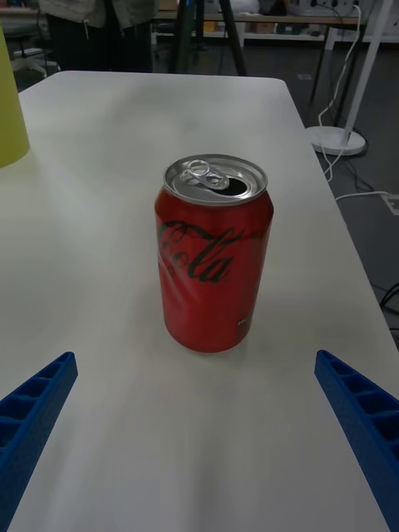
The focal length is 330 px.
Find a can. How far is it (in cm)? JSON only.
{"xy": [214, 229], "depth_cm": 15.9}
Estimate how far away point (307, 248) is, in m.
0.328
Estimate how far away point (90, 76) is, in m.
0.843
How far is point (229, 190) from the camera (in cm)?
17.0
